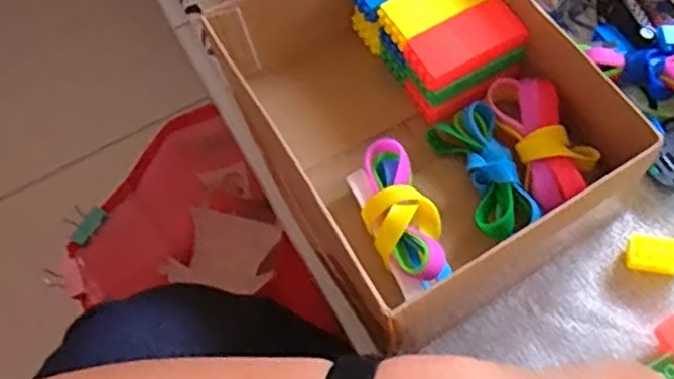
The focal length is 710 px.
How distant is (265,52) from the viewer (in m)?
0.455

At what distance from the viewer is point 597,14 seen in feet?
1.574

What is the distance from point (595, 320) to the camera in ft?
1.262

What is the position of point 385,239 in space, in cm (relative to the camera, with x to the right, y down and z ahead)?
(2.7, 2.5, 37.6)

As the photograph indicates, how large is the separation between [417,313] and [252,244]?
1.436 feet

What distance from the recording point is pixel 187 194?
2.504ft

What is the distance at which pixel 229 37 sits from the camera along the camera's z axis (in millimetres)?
432

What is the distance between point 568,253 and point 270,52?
22.2 cm

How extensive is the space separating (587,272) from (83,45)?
0.955 m

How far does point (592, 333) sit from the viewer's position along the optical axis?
15.02 inches

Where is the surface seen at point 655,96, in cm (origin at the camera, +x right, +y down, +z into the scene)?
(19.9, -5.8, 41.9)

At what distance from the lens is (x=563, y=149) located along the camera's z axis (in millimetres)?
389

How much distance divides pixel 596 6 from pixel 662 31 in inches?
2.76

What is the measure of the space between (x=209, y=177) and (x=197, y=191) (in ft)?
0.087

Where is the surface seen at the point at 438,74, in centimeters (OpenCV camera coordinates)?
(5.9, -6.7, 40.0)

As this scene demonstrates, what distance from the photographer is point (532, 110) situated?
39.8 centimetres

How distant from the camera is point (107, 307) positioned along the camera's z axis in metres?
0.413

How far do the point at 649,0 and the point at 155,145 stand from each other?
1.444 feet
